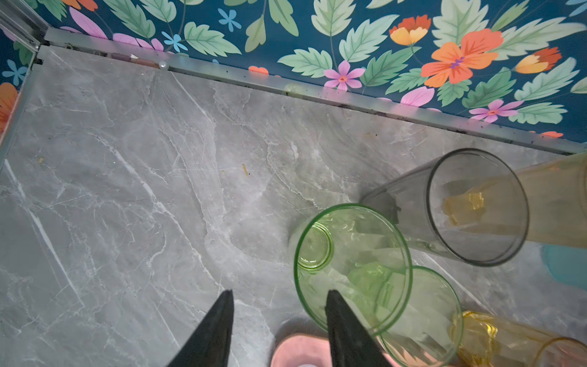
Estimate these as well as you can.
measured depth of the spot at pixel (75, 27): 30.9 centimetres
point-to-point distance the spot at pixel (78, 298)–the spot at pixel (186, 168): 19.2 centimetres
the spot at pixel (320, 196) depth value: 29.0 centimetres
